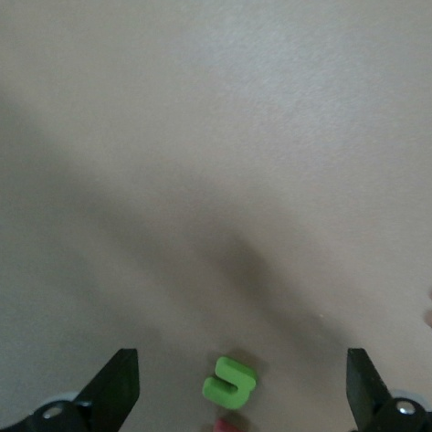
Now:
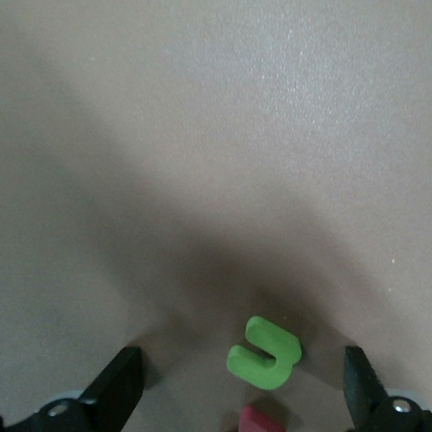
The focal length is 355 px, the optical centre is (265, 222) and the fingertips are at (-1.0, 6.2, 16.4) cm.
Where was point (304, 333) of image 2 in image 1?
[258, 368]
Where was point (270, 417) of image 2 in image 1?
[236, 427]
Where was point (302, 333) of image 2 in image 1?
[257, 368]
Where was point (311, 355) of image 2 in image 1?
[265, 384]
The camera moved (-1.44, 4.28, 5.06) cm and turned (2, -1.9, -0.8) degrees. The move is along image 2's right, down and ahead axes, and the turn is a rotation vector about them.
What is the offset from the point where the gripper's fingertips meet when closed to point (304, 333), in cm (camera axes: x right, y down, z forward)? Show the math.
Match in image 1: (258, 368)
Lens distortion: small
Corrected for the turn = (258, 368) rotated by (-2, 1.9, 0.8) degrees = (268, 383)
Disparity in y = 383 - 333 = 50 px
Pixels from centre = 383 - 222 = 161 px
Depth = (focal length * move down - pixels from centre * move ahead) / disparity = (355 * 4.28 - 161 * 5.06) / 50 = (1519.4 - 814.66) / 50 = 704.74 / 50 = 14.1 cm
Right of the camera = (x - centre x) * depth / focal length = (304 - 265) * 14.1 / 355 = 1.5 cm
Down from the camera = (y - centre y) * depth / focal length = (333 - 222) * 14.1 / 355 = 4.4 cm
Offset = (right, down, depth) - fingertips = (1.5, 4.4, 14.1) - (-1.0, 6.2, 16.4) = (2.5, -1.8, -2.3) cm
Would the fingertips close on that exact spot? no
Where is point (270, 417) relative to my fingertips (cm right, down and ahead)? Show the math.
Match in image 1: (236, 427)
Lens distortion: small
Corrected for the turn = (236, 427) rotated by (-2, 1.9, 0.8) degrees = (244, 443)
Disparity in x = 244 - 270 = -26 px
Pixels from centre = 244 - 265 = -21 px
Depth = (focal length * move right - pixels from centre * move ahead) / disparity = (355 * (-1.44) - (-21) * 5.06) / (-26) = (-511.2 - (-106.26)) / (-26) = -404.94 / (-26) = 15.6 cm
Right of the camera = (x - centre x) * depth / focal length = (270 - 265) * 15.6 / 355 = 0.2 cm
Down from the camera = (y - centre y) * depth / focal length = (417 - 222) * 15.6 / 355 = 8.6 cm
Offset = (right, down, depth) - fingertips = (0.2, 8.6, 15.6) - (-1.0, 6.2, 16.4) = (1.2, 2.4, -0.8) cm
Would the fingertips close on that exact spot? no
